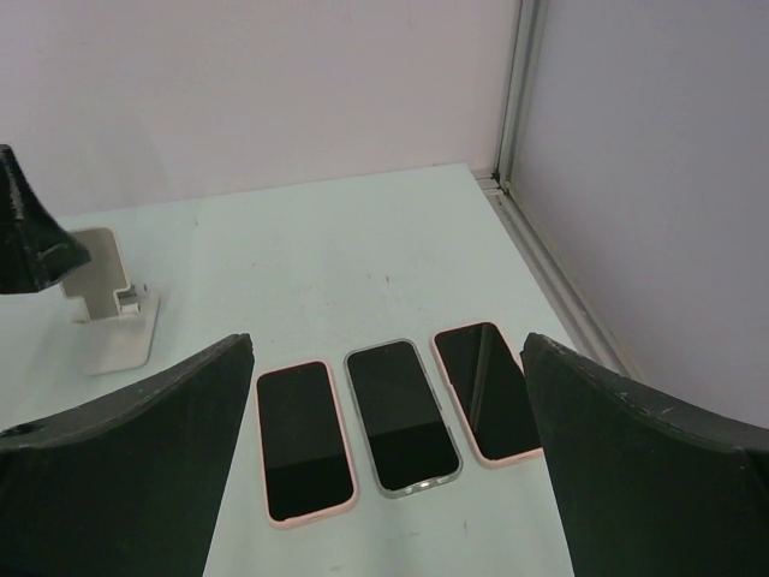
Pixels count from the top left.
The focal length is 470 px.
Is the measured width of the phone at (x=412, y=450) above 5.5 cm? Reply YES or NO. Answer: YES
To place the small white stand at (x=118, y=315) at the phone, which direction across the image would it travel, left or right? Answer: Right
Horizontally in the image, is the pink case at (x=349, y=504) on the left or the right of the small white stand at (x=118, y=315)? Answer: Right
Starting from the pink case at (x=349, y=504), which way in the image do you go to reach the small white stand at (x=118, y=315): up or down? Answer: Up
